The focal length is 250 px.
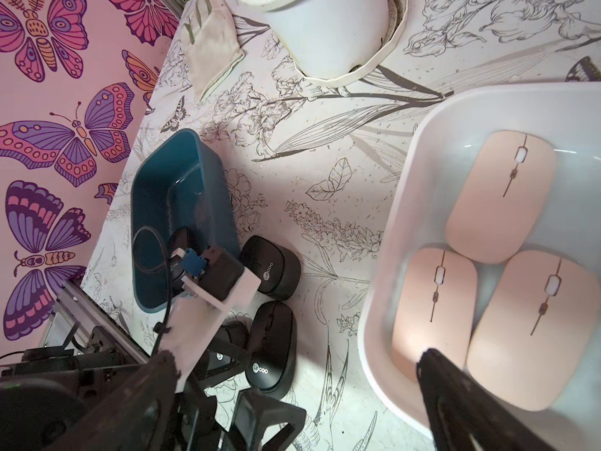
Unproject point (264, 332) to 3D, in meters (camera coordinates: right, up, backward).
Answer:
(-0.042, -0.115, -0.292)

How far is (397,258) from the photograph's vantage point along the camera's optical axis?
235 millimetres

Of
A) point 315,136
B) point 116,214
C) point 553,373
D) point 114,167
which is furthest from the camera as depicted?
point 114,167

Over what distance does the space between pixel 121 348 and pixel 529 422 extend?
1.798 ft

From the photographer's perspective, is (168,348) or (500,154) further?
(500,154)

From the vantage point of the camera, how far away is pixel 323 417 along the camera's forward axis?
0.877 feet

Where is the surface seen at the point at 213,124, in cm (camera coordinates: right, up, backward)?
(-16.4, 17.7, -47.2)

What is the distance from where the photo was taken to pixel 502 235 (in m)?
0.212

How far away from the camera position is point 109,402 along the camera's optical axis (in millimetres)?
69

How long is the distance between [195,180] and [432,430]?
17.95 inches

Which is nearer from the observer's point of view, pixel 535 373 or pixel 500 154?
pixel 535 373

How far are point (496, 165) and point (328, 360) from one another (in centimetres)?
23.8

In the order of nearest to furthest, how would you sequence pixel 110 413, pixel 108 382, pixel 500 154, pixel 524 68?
pixel 110 413
pixel 108 382
pixel 500 154
pixel 524 68

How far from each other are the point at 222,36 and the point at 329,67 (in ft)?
1.013

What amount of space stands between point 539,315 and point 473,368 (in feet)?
0.199

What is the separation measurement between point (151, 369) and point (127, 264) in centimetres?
51.2

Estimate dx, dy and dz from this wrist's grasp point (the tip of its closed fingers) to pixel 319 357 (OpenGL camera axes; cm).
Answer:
(2.2, -8.7, -18.8)

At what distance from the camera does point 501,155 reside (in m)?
0.221

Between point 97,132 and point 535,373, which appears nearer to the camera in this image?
point 535,373

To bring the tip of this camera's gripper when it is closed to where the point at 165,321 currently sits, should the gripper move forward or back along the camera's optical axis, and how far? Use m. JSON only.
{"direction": "forward", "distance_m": 0.090}

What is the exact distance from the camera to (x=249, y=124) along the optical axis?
0.424 m

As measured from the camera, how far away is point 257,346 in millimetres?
289

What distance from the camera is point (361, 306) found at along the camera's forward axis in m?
0.275

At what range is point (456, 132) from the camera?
0.790ft

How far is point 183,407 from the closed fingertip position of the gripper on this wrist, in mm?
122

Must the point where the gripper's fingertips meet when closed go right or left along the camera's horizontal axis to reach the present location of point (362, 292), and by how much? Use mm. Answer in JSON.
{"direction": "right", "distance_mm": 68}

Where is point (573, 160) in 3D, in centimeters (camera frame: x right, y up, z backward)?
(22.9, 5.1, -21.5)
